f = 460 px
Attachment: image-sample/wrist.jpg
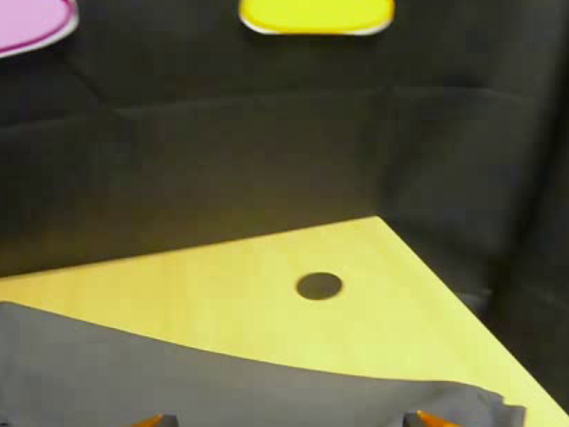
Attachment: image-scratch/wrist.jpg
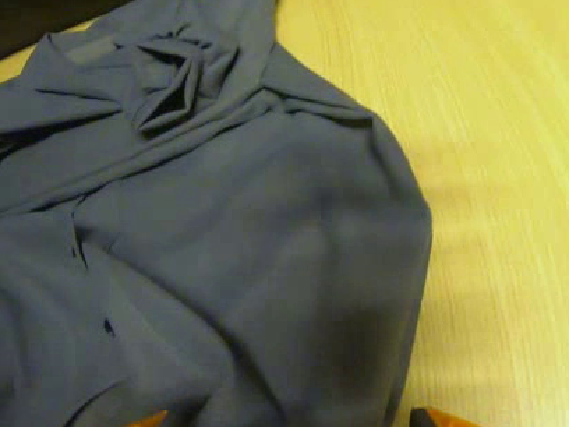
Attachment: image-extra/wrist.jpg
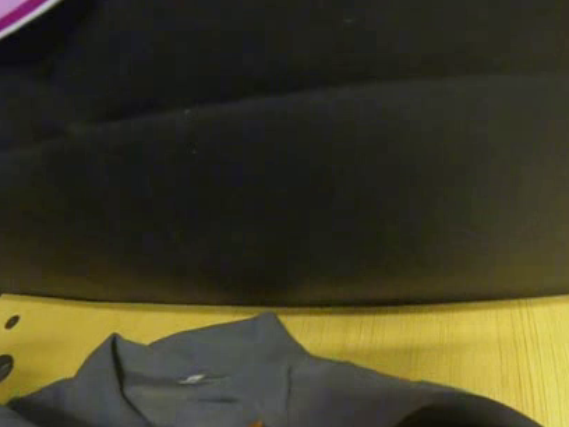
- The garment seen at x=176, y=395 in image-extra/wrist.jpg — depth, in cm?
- 34.0 cm.
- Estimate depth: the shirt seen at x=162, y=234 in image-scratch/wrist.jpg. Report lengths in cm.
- 28.8 cm.
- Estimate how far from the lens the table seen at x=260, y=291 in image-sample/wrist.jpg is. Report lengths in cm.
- 48.9 cm.
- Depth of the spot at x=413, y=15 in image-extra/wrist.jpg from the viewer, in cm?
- 16.2 cm.
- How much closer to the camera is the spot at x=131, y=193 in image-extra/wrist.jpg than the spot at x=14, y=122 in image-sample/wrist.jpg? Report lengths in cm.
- 11.7 cm.
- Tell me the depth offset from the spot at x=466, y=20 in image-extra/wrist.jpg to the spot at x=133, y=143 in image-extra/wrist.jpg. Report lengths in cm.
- 8.2 cm.
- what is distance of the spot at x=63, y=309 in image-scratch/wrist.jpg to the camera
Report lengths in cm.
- 25.5 cm.
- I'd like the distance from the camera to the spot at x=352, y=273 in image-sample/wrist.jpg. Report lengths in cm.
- 50.5 cm.
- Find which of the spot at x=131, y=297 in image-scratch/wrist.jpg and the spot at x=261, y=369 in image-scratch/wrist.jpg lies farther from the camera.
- The spot at x=131, y=297 in image-scratch/wrist.jpg.
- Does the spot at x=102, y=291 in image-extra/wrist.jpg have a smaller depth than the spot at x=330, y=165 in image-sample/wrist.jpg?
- Yep.
